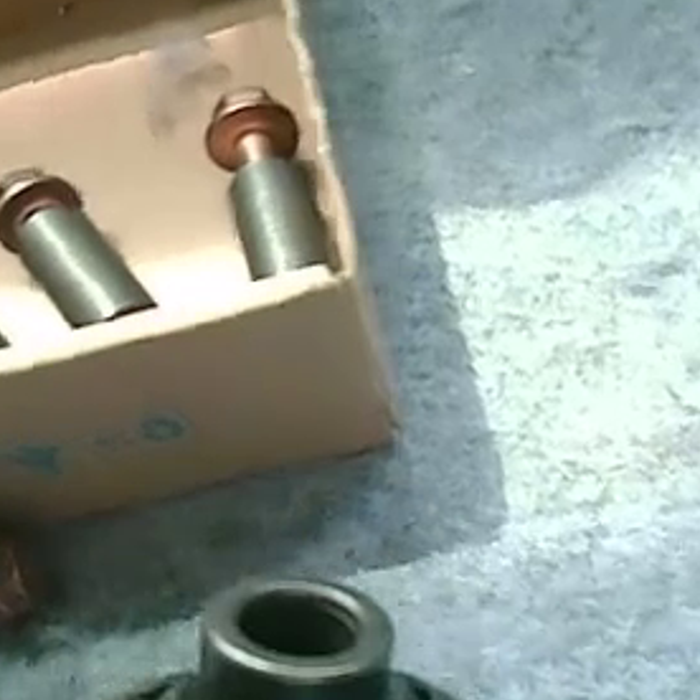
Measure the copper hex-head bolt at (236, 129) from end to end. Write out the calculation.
True size ~ 1.9 cm
Edges: (206, 138), (291, 115)
Size in pixels = sqrt((291 - 206)**2 + (138 - 115)**2) = 88 px
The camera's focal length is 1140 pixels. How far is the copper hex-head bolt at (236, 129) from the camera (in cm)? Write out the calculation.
Depth = focal length * true size / size in pixels = 1140 * 1.9 / 88 = 24.6 cm
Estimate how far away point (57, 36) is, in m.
0.283
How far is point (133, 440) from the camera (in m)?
0.199
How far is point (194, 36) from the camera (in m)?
0.274
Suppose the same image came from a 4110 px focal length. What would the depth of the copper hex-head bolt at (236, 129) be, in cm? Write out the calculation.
Depth = focal length * true size / size in pixels = 4110 * 1.9 / 88 = 88.7 cm
